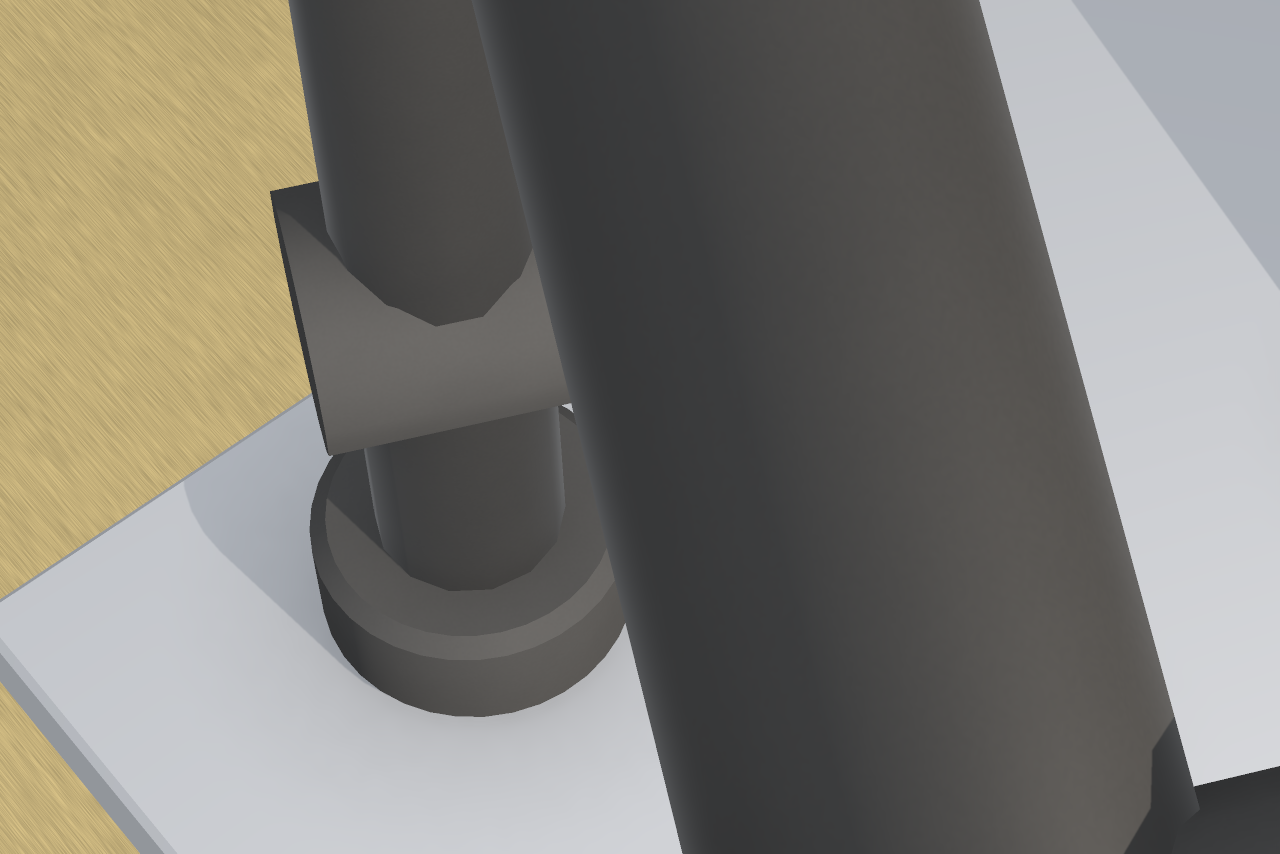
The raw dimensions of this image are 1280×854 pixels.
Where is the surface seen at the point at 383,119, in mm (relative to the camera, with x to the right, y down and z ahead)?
(-47, -57, 623)

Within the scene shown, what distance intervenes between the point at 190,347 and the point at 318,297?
1.271m

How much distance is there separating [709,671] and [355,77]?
354 mm

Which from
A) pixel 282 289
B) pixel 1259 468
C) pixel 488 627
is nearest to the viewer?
pixel 488 627

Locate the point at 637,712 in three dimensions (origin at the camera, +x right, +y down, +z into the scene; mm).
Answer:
(-1, 67, 785)

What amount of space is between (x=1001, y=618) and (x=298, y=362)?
166.8 cm

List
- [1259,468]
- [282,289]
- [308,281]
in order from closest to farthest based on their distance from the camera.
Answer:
1. [308,281]
2. [1259,468]
3. [282,289]

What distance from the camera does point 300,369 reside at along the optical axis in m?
1.919

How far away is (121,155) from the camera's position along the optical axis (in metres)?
2.005

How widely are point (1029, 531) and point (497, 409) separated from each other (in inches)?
16.76

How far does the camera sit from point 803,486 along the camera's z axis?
271 millimetres

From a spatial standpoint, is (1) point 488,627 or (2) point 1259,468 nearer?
(1) point 488,627

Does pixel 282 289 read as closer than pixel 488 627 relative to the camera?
No

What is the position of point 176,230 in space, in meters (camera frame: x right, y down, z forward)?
(-0.272, -0.115, 1.974)

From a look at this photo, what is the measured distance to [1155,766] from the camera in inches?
10.83

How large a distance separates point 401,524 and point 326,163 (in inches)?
4.83

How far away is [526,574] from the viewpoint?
2.511ft

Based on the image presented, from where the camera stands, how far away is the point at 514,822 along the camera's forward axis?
0.770 m

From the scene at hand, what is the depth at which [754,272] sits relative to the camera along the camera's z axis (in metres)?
0.274

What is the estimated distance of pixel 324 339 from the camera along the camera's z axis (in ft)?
2.205

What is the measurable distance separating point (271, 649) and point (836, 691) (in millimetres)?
538

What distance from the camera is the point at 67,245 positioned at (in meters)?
1.969
